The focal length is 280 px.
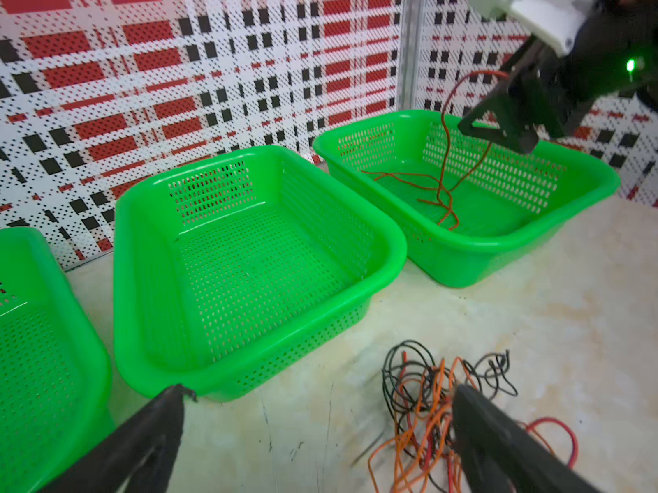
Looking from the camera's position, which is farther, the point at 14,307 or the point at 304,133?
the point at 304,133

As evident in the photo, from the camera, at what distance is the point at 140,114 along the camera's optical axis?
17.55 inches

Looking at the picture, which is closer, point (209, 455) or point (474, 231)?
point (209, 455)

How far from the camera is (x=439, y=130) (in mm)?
541

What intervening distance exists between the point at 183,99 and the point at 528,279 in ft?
1.934

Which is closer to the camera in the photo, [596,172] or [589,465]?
[589,465]

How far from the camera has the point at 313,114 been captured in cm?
65.1

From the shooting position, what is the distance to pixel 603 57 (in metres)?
0.210

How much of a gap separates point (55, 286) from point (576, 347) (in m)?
0.512

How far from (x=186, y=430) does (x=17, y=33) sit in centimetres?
49.1

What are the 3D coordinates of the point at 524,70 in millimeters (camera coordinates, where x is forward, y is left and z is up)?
(237, -161, 137)

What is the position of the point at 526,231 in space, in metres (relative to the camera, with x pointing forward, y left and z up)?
(0.271, -0.185, 0.014)

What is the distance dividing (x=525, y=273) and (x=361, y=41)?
57.1 cm

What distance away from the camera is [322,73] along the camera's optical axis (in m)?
0.615

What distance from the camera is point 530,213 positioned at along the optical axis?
16.92 inches

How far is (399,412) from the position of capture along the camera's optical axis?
0.808ft

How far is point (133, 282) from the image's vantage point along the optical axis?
26.1 cm
